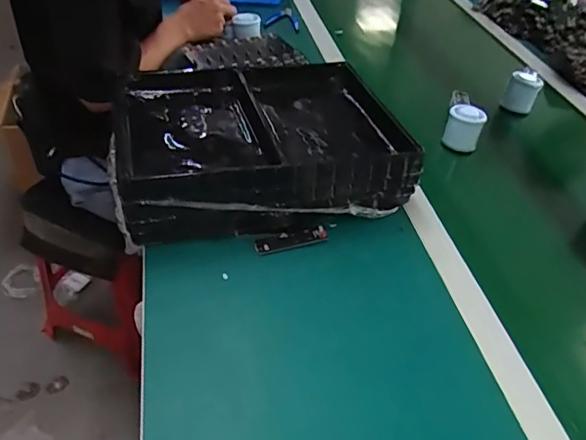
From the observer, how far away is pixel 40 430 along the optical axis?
1.164 m

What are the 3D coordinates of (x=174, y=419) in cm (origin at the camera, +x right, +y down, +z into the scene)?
(-13.1, 22.0, 56.3)

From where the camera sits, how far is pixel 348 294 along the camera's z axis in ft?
2.072

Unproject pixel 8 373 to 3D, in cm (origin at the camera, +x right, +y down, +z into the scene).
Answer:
(-72.3, 39.0, 129.3)

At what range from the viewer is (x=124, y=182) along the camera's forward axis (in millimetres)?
561

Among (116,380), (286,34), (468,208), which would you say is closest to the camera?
(468,208)

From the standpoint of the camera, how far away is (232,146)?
2.273 feet

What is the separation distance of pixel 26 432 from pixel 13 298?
1.353 feet

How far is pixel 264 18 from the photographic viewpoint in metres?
1.118

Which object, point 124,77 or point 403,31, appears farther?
point 403,31

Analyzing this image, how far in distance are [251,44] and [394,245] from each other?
499 millimetres

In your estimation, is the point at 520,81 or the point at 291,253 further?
the point at 520,81

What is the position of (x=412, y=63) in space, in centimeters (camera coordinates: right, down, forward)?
(43.2, -56.6, 183.9)

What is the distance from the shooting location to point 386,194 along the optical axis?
0.661 meters

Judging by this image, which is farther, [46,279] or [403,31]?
[403,31]

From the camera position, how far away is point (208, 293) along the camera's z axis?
23.05 inches

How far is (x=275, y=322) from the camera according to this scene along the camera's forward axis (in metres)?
0.601

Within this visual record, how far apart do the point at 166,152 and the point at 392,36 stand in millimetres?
1355

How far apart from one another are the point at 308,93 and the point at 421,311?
0.377m

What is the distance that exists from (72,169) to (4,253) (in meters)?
0.679

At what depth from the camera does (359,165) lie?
0.646m

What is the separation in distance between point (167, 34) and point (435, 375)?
717 millimetres

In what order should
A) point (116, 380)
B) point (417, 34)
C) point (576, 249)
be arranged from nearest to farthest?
point (576, 249) → point (116, 380) → point (417, 34)
